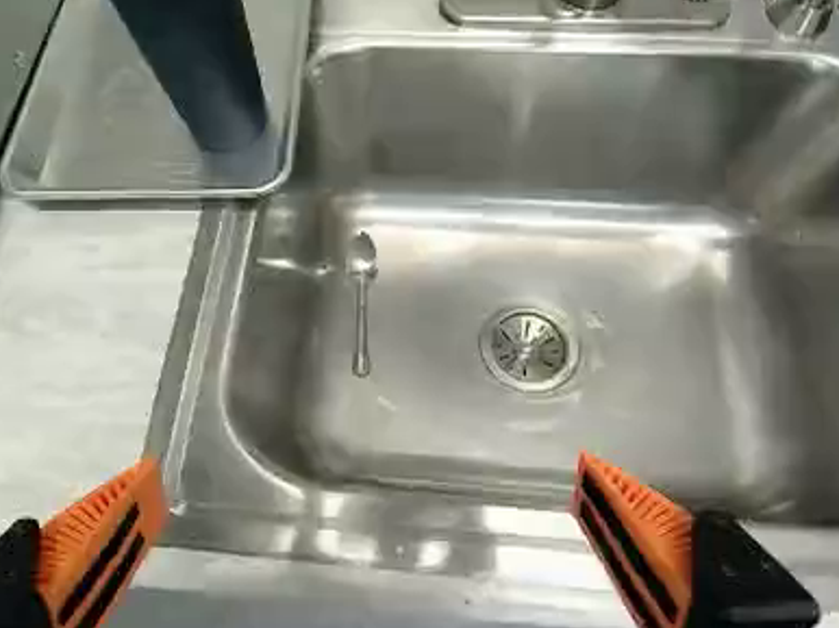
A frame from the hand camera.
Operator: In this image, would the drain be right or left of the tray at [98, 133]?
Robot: right
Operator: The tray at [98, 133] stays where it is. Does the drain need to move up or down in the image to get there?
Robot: up
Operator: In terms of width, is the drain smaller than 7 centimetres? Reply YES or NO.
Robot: NO
